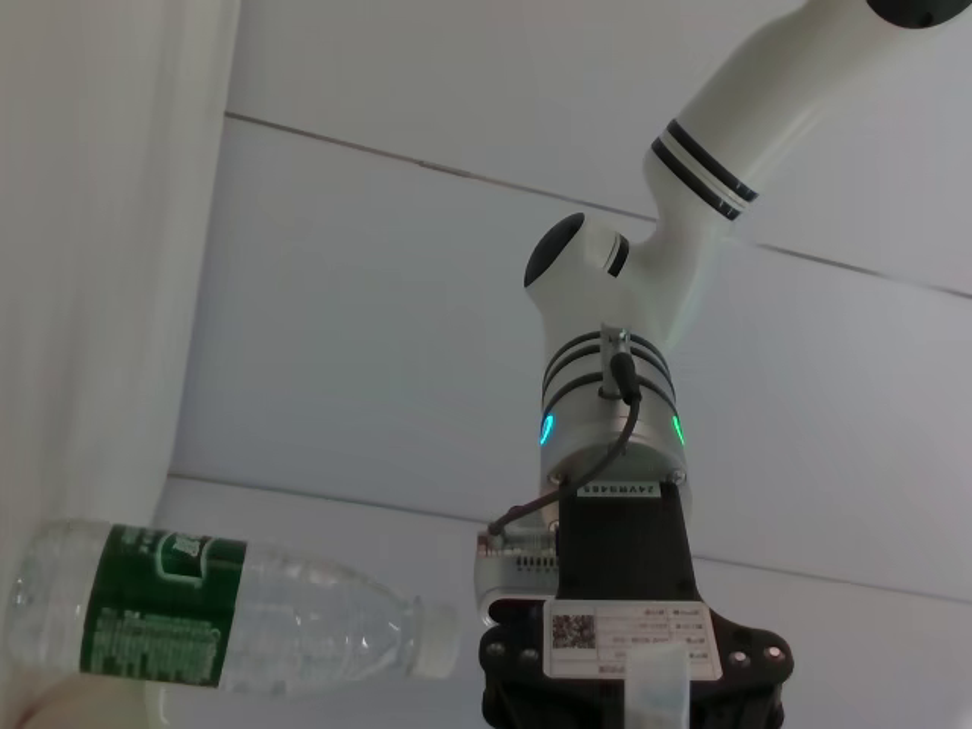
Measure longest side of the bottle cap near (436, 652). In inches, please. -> 1.2 in.
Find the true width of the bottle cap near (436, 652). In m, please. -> Approximately 0.018 m.
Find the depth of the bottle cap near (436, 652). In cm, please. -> It's roughly 39.2 cm from the lens.
